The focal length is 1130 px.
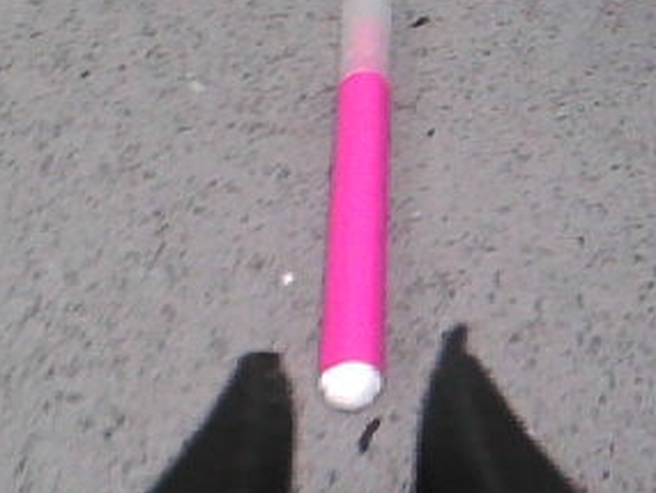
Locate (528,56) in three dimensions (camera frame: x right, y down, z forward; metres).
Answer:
(0.063, -0.060, 0.352)

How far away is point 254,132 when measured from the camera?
32.6cm

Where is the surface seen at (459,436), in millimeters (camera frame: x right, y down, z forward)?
(11, 16, 96)

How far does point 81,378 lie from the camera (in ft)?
0.927

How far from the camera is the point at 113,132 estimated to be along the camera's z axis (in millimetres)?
321

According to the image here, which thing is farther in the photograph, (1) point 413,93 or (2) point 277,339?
(1) point 413,93

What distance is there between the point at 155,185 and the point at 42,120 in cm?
3.9

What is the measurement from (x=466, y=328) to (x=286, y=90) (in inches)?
3.55

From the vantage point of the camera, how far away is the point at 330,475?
27.7 cm

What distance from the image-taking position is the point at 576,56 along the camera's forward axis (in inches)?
13.94

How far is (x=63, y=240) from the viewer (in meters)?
0.301

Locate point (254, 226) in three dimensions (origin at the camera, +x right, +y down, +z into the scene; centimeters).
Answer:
(-2.0, -0.5, 31.0)

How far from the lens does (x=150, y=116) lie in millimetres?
325

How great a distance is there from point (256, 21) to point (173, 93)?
3.9 cm

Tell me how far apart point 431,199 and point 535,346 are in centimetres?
5.1

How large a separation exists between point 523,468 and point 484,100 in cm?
26.0

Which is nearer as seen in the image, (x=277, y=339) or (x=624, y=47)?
(x=277, y=339)

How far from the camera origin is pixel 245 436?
0.095 m

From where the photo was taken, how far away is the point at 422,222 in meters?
0.316

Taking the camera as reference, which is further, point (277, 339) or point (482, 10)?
point (482, 10)

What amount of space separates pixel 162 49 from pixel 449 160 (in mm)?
93
